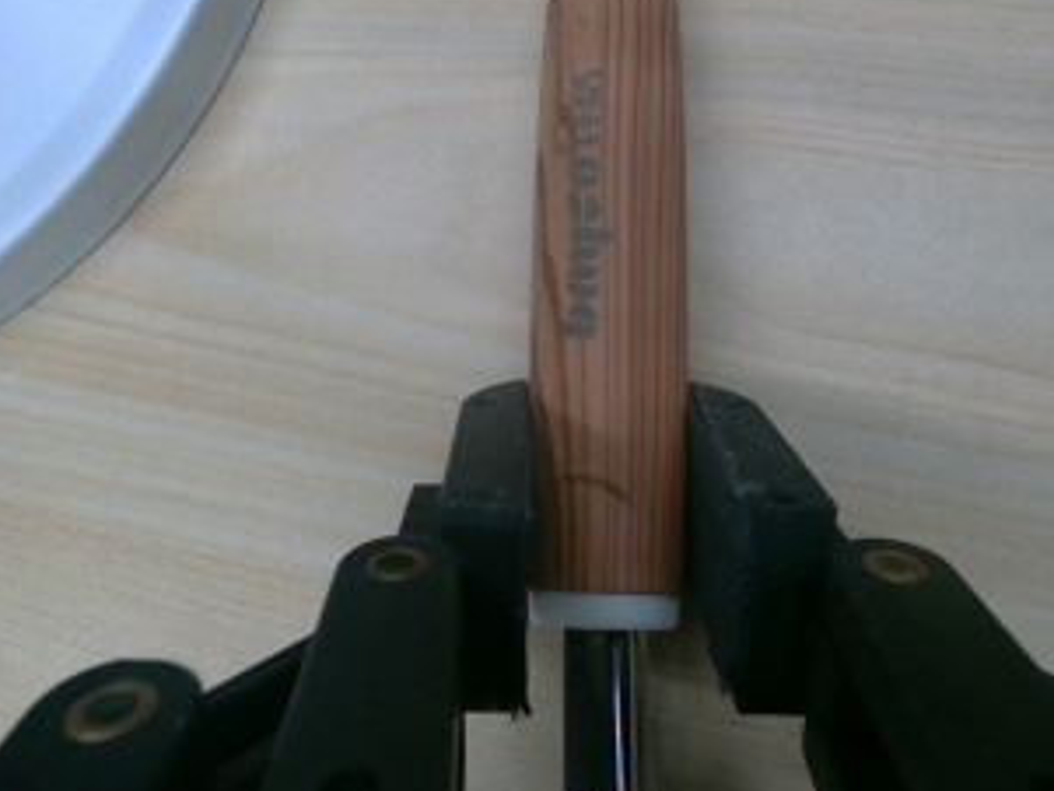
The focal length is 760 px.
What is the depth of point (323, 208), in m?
0.129
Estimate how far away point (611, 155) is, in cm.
8.3
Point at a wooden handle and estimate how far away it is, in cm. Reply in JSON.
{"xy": [607, 369], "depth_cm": 8.0}
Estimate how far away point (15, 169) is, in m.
0.126
